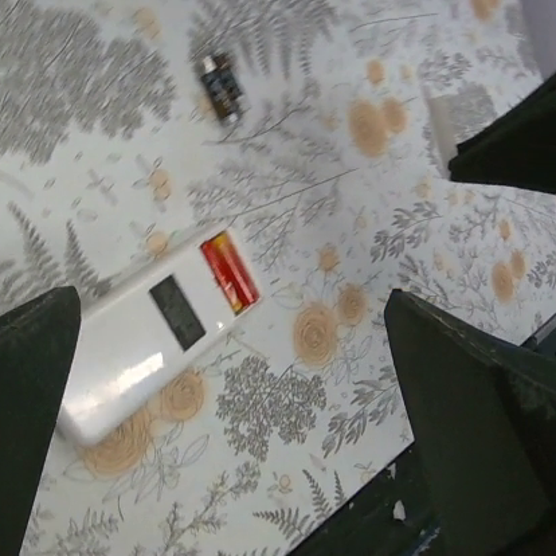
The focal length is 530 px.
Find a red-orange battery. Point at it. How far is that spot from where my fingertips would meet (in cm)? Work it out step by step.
Where the fingertips would meet: pixel (233, 302), depth ≈ 14.9 cm
Red-orange battery: pixel (214, 259), depth ≈ 29.0 cm
Ahead = object depth − fingertip depth = 29.0 − 14.9 = 14.1 cm
Right of the fingertips ≈ -1.2 cm
Down from the fingertips ≈ -0.6 cm
Straight-line distance = √(ahead² + right² + down²) = √(14.1² + (-1.2)² + (-0.6)²) = 14.2 cm
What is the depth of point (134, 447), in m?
0.26
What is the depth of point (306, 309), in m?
0.35
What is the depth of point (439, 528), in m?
0.40
